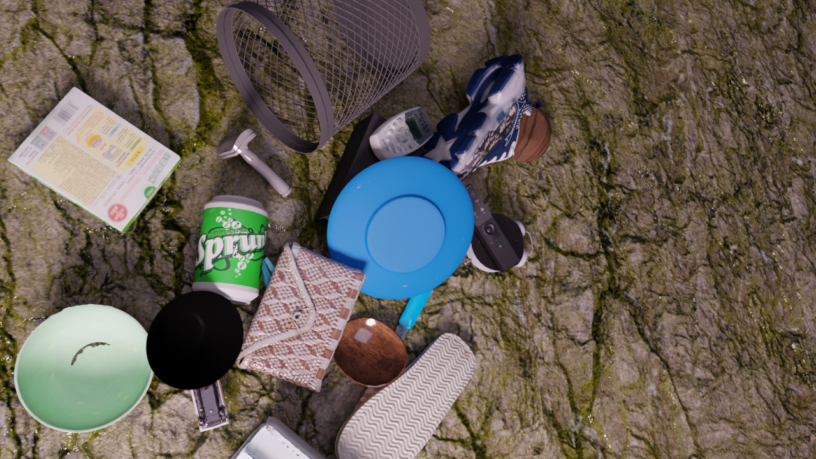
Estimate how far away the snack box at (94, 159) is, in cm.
80.3
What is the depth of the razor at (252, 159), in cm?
85.6
